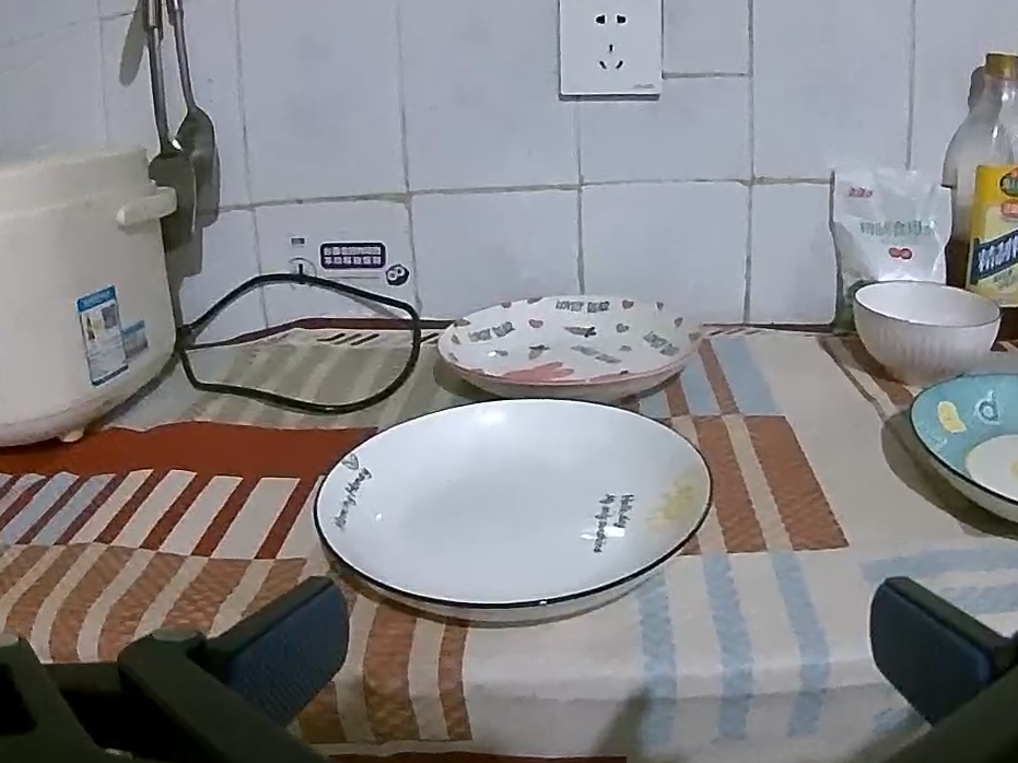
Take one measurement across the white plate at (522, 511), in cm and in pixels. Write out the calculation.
Physical size ≈ 19.7 cm
Edge pixels: (314, 511), (706, 511)
Size in pixels = 706 - 314 = 392 px
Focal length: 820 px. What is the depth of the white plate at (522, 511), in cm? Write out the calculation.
Depth = focal length · physical size / size in pixels = 820 · 19.7 / 392 = 41.2 cm
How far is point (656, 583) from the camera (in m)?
0.385
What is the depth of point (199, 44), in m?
0.639
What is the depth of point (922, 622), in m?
0.113
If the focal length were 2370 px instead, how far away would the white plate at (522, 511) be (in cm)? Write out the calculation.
Depth = focal length · physical size / size in pixels = 2370 · 19.7 / 392 = 119.1 cm
